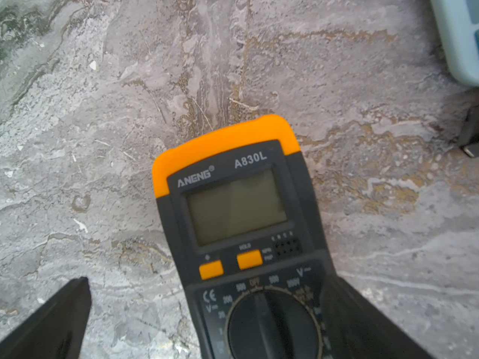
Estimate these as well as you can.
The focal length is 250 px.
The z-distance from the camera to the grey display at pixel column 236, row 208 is 4.5 inches.
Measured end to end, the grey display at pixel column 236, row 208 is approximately 1.6 inches.
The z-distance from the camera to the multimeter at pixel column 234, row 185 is 4.5 inches.
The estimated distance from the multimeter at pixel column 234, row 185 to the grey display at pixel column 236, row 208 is 0.4 inches.
